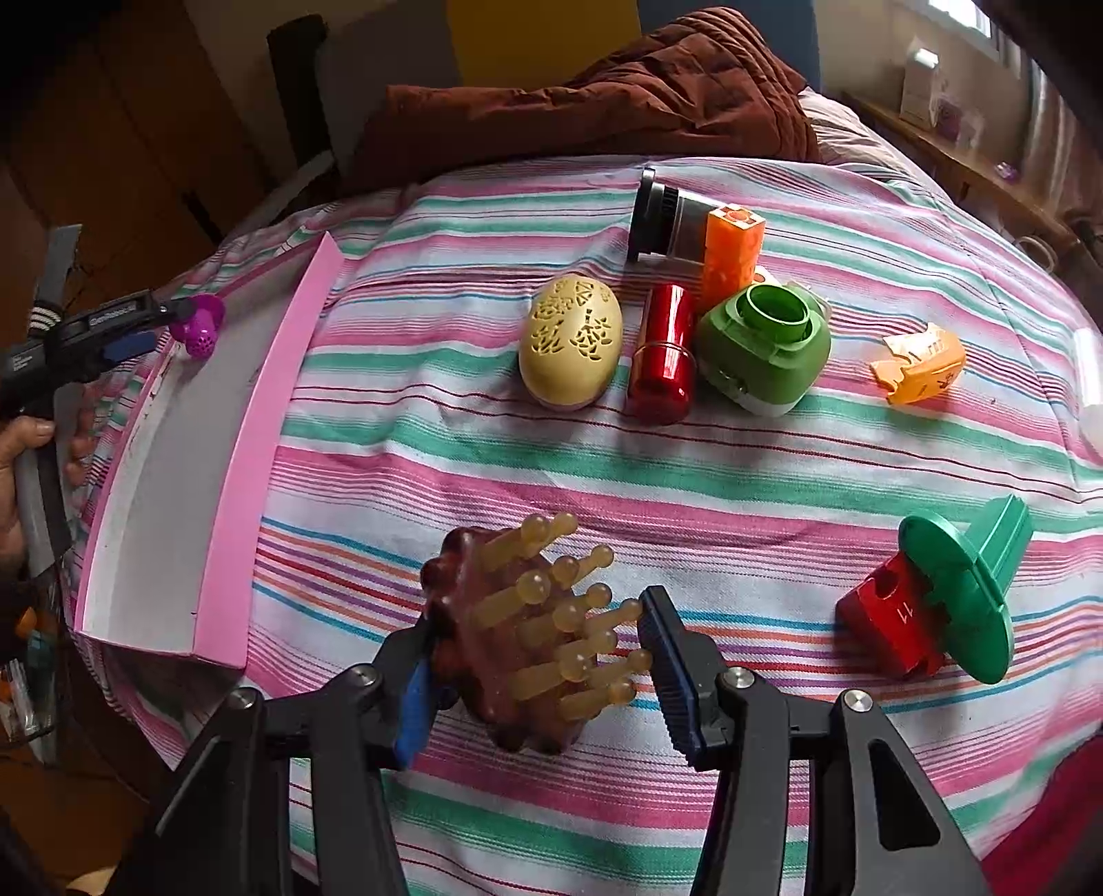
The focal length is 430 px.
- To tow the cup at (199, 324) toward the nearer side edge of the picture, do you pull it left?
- yes
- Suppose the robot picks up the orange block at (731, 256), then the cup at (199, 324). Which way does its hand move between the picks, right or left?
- left
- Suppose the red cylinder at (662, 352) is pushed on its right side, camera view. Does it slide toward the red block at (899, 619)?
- no
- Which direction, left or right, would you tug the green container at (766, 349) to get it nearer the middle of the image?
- left
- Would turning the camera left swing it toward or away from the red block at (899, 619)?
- away from
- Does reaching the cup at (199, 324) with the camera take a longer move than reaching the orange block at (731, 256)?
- yes
